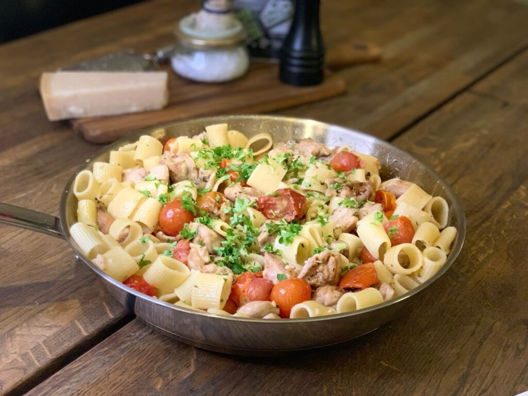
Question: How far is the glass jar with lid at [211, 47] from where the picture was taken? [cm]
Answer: 96.7 cm.

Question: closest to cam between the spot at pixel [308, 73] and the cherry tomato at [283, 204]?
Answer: The cherry tomato at [283, 204].

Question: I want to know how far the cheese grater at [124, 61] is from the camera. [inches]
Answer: 38.0 in.

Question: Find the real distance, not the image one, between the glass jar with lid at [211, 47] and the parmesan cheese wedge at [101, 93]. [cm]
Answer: 13.9 cm.

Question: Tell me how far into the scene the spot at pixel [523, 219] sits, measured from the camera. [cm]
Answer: 78.9 cm.

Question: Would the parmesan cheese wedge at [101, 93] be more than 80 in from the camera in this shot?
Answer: No.

